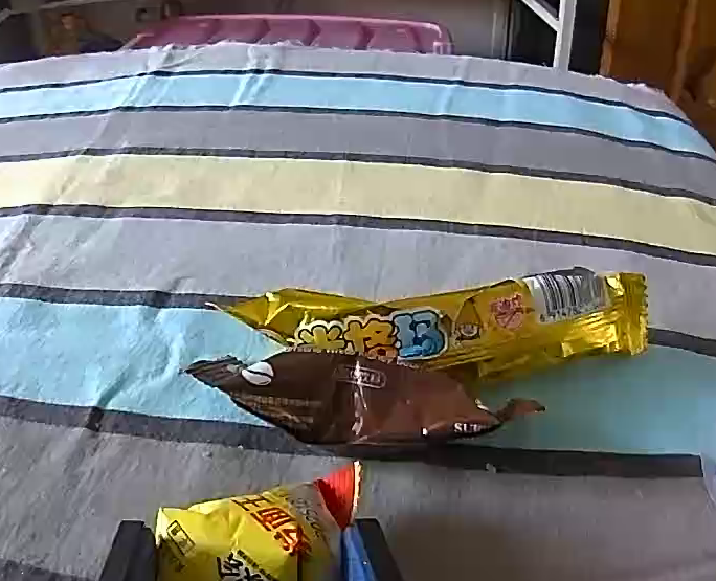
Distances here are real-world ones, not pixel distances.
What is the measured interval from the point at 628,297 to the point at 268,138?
0.590ft

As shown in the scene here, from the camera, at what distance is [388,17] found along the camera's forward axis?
3.817 feet

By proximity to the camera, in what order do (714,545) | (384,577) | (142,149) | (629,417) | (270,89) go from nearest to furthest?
(384,577) < (714,545) < (629,417) < (142,149) < (270,89)

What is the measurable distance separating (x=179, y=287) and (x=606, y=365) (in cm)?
13.9

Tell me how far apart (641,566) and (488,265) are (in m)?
0.117

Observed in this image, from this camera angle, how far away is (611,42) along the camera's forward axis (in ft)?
3.351

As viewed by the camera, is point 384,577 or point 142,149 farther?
point 142,149

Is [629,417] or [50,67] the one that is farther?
[50,67]

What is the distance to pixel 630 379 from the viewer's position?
184mm

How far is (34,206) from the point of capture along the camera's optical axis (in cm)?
24.7

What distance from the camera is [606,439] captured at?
16.6cm

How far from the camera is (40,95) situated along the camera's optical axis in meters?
0.348

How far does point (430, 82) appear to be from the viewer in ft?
1.171

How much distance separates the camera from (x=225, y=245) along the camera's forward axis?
8.96 inches

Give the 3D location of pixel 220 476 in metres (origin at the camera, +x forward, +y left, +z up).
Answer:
(0.152, 0.034, -0.046)

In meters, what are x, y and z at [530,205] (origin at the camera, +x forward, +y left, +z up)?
(0.256, -0.070, 0.035)

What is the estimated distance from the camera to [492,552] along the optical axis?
0.139 metres

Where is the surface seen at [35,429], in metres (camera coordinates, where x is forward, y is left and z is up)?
(0.159, 0.089, -0.037)

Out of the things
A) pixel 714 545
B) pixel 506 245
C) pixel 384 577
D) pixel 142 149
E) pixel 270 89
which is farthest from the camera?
pixel 270 89

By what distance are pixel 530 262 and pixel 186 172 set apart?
146mm

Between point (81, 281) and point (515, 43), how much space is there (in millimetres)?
1177

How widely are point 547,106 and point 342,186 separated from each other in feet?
0.496

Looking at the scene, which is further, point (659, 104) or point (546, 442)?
point (659, 104)
